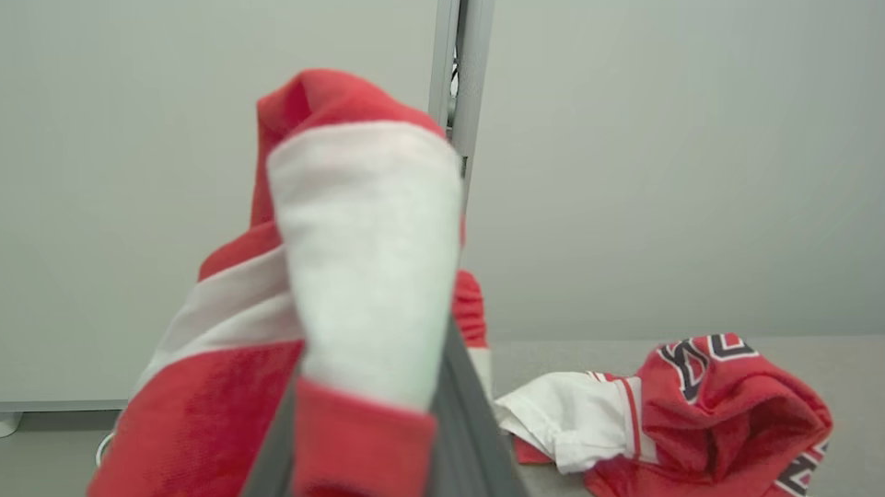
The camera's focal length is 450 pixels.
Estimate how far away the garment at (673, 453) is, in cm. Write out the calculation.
Actual span ≈ 14.6 cm
Endpoints: (559, 468), (829, 433)
Apparent span = √((829 − 559)² + (468 − 433)²) = 272 px
Distance = focal length × actual span ÷ apparent span = 450 × 14.6 ÷ 272 = 24.2 cm
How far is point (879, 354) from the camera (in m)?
0.453
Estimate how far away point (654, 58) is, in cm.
66.5
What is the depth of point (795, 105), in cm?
71.9
